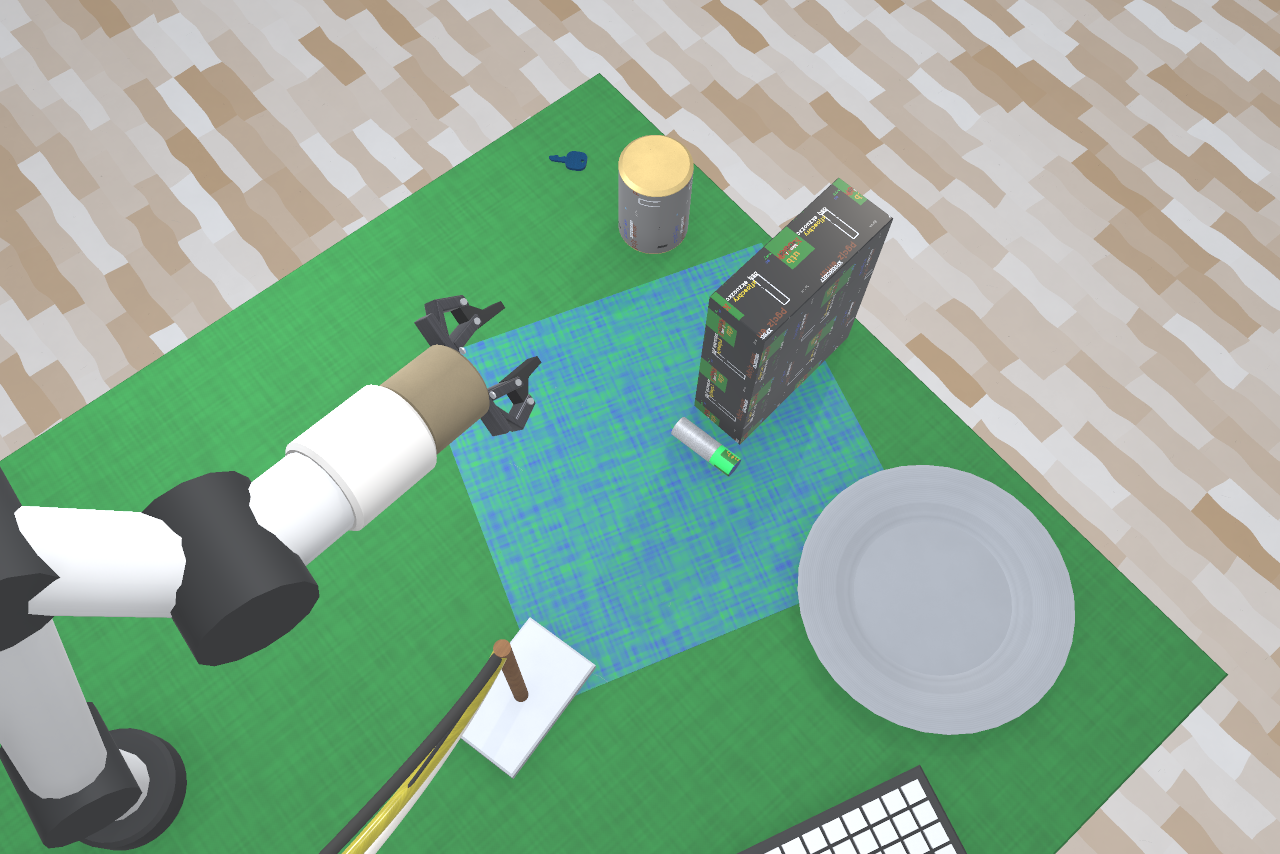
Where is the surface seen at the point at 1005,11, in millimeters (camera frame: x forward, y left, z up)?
(2450, -784, 891)

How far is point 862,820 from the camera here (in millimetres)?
959

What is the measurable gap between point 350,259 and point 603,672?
508mm

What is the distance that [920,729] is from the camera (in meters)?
0.991

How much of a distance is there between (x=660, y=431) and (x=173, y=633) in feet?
1.591

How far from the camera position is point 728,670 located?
1.025 m

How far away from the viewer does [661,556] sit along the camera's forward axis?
106.7cm

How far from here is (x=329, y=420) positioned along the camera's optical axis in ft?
2.191

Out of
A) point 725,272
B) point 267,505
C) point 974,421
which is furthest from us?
point 974,421

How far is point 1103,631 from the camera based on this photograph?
104.6 cm

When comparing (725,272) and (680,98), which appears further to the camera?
(680,98)

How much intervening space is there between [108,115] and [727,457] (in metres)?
1.797

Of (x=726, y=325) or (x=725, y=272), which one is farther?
(x=725, y=272)

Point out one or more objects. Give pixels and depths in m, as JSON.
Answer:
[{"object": "box", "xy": [788, 309], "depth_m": 0.932}, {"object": "plate", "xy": [936, 599], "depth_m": 1.050}]

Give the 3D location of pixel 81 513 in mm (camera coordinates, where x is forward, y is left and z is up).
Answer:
(594, 290, -45)

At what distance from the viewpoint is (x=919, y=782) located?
97.5 cm

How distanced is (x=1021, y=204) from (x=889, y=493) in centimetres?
136.8

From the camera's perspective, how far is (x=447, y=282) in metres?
1.184
